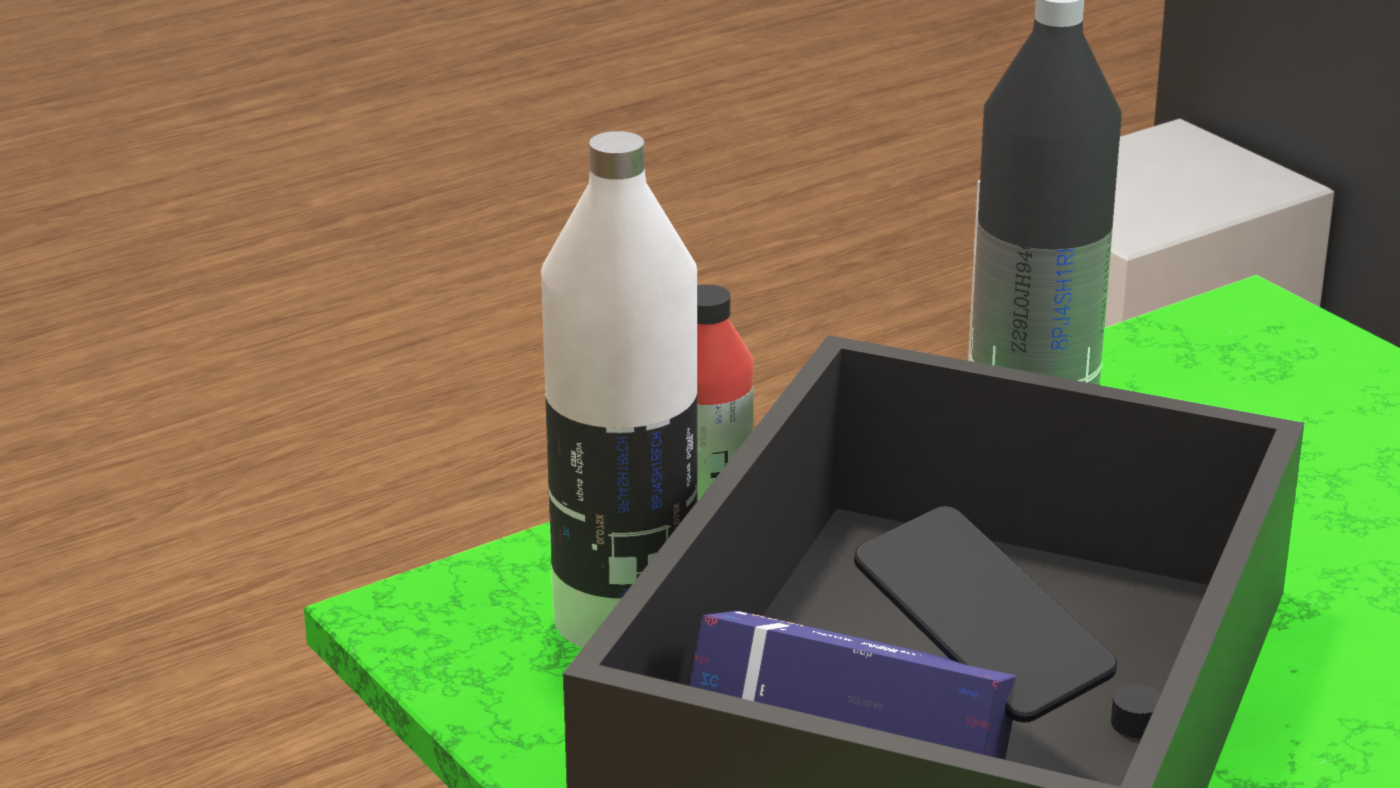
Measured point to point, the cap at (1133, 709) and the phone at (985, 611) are 0.1m apart.
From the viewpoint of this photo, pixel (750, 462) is 1.5m away.
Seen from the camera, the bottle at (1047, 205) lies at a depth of 1.7m.
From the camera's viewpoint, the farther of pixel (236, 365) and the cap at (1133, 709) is pixel (236, 365).
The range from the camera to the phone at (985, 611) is 1.4m.
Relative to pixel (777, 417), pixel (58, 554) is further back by 1.2m.
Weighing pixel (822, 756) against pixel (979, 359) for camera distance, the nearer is pixel (822, 756).
